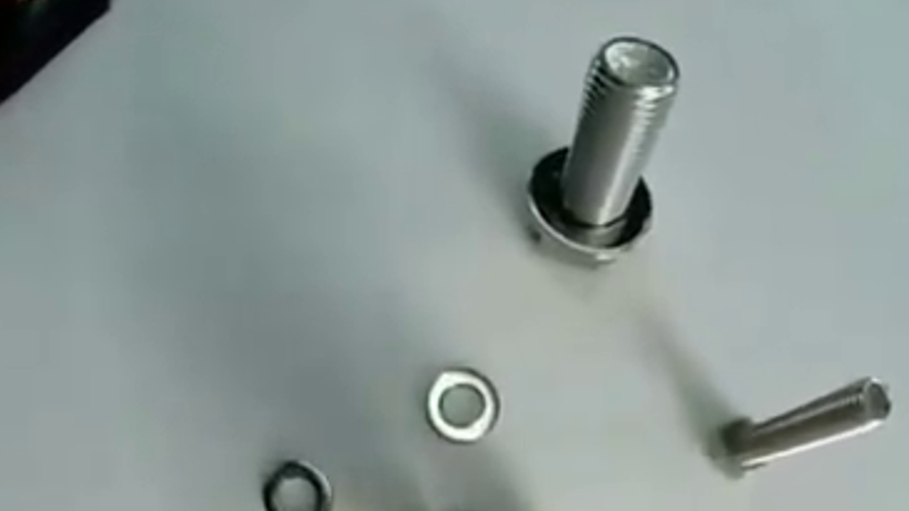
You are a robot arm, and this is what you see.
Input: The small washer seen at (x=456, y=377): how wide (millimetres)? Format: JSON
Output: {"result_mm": 19}
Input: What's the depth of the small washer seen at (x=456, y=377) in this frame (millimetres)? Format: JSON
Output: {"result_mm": 139}
